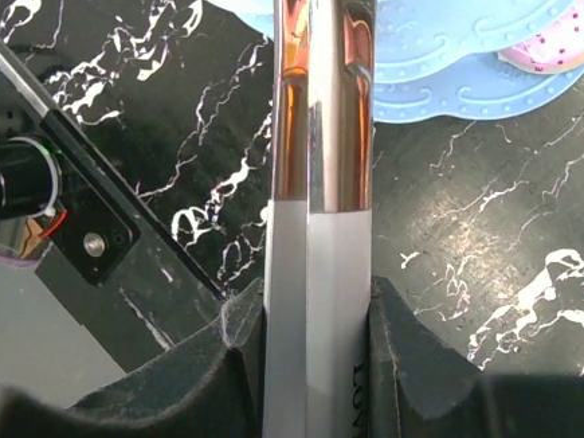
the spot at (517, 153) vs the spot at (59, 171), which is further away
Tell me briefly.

The spot at (59, 171) is more distant.

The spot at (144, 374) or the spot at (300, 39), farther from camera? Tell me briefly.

That's the spot at (300, 39).

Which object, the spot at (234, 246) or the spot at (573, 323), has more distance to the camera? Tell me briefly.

My answer is the spot at (234, 246).

